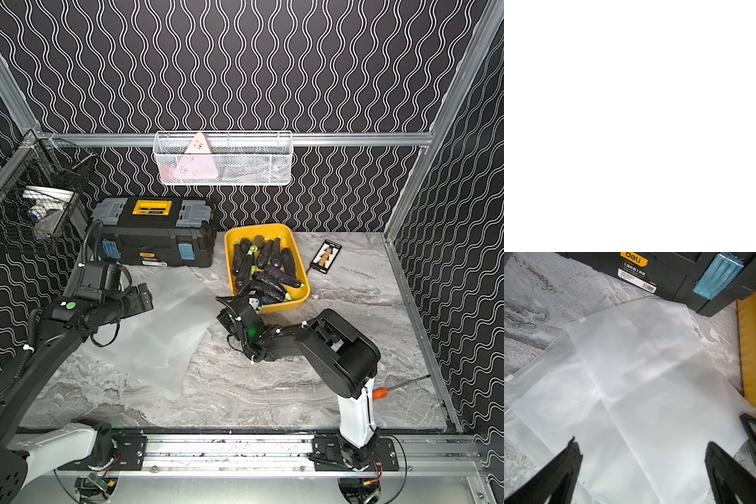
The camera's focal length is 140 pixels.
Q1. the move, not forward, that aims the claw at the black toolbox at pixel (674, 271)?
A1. right: 5.4 centimetres, up: 12.3 centimetres

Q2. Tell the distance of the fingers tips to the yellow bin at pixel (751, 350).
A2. 32.9 centimetres

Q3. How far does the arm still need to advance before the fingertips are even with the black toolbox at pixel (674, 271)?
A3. 23.0 centimetres

